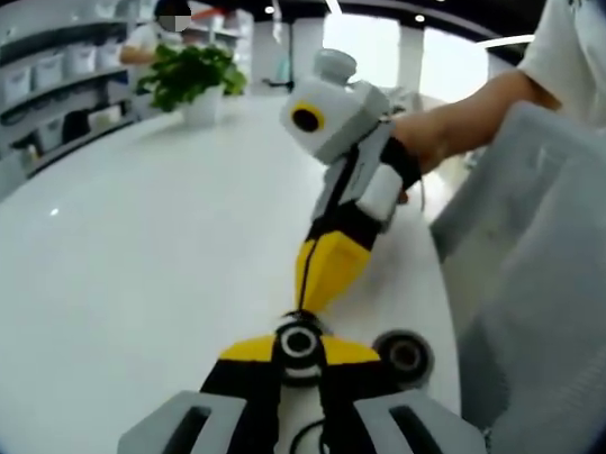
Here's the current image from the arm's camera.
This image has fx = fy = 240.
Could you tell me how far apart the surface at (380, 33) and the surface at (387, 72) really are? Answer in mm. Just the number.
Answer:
881
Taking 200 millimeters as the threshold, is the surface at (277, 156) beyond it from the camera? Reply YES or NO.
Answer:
YES
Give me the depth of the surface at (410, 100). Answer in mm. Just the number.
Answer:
730
